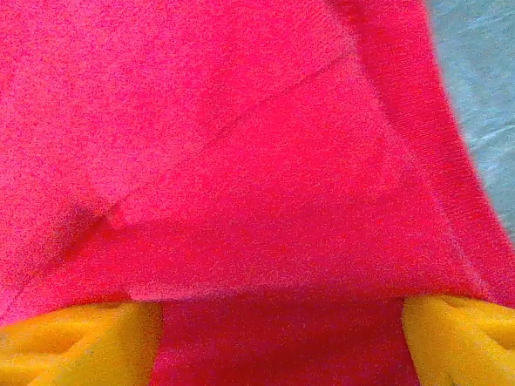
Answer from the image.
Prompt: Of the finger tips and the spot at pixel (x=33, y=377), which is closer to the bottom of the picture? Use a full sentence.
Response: The spot at pixel (x=33, y=377) is nearer the bottom of the picture than the finger tips.

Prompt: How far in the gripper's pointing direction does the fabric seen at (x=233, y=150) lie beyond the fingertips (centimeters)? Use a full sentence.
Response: To be level with the fabric seen at (x=233, y=150), the gripper must still advance 1.7 centimeters.

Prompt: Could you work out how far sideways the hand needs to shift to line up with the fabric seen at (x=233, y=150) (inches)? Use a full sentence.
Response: The lateral move that lines the hand up with the fabric seen at (x=233, y=150) is 0.5 inches to the left.

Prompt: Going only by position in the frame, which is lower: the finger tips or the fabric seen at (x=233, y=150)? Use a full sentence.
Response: The finger tips are lower in the frame.

